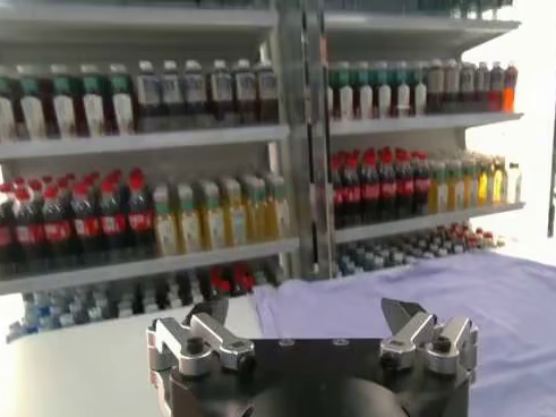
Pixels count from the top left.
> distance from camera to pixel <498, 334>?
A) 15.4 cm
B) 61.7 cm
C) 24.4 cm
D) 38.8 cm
D)
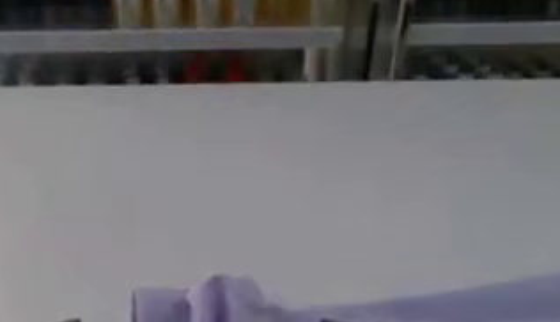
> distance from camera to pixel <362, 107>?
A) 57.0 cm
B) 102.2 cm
A)
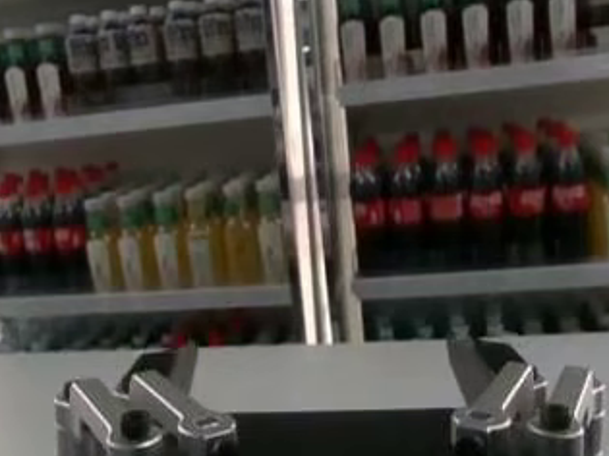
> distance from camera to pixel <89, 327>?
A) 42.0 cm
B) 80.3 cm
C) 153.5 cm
C)
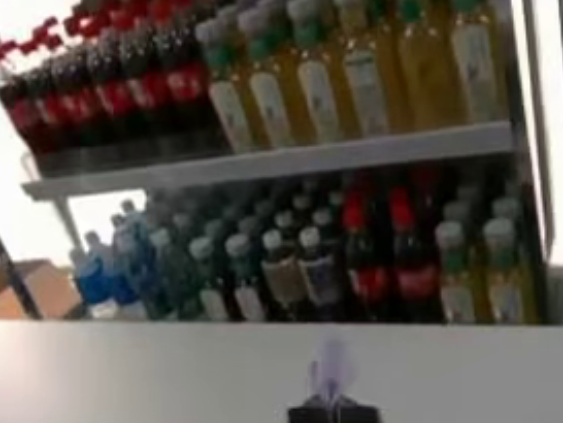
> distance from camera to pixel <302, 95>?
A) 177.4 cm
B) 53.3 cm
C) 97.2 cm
C)
